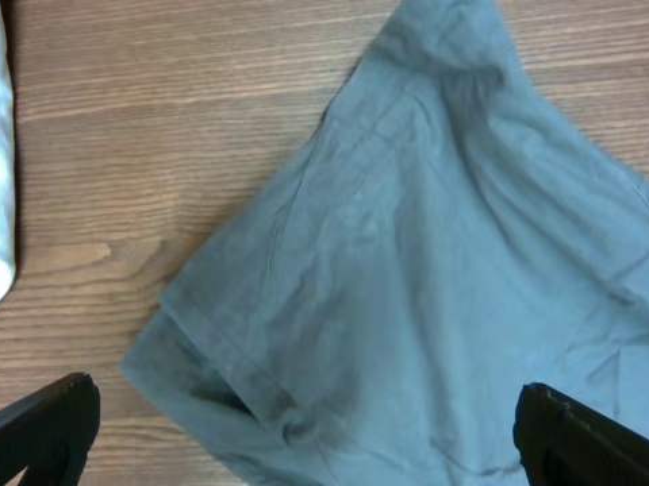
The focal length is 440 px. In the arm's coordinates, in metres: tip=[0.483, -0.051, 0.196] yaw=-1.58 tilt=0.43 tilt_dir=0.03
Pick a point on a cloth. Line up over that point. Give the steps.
Cloth: at (457, 262)
Going straight down, the gripper lands at: (313, 286)
Gap right in the picture ≈ 0.096 m
Gap up in the picture ≈ 0.018 m
Picture right, in the arm's axes = (cos(yaw), sin(yaw)) = (cos(-1.58), sin(-1.58)) = (-0.009, -1.000)
Picture up, in the arm's axes = (-sin(yaw), cos(yaw)) = (1.000, -0.009)
Move = gap right * picture right + gap up * picture up = 0.096 * (-0.009, -1.000) + 0.018 * (1.000, -0.009) = (0.017, -0.096) m
Target = tip + move = (0.483, -0.051) + (0.017, -0.096) = (0.500, -0.147) m
Length of the move = sqrt(0.017^2 + (-0.096)^2) = 0.097 m
Already lined up (within 0.02 m)? 0.097 >= 0.02, so no
